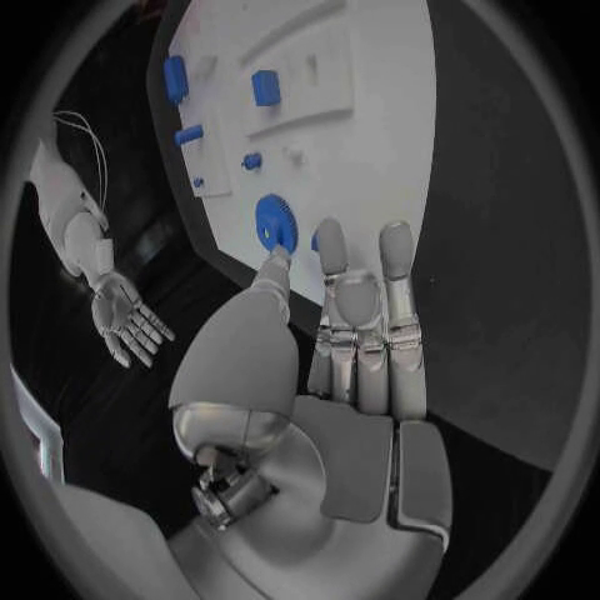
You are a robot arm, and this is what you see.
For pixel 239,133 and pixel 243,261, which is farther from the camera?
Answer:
Pixel 243,261.
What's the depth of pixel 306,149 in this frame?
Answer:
Roughly 0.128 m.
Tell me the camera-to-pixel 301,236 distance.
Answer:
Roughly 0.189 m.
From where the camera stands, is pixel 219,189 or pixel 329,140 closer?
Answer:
Pixel 329,140.
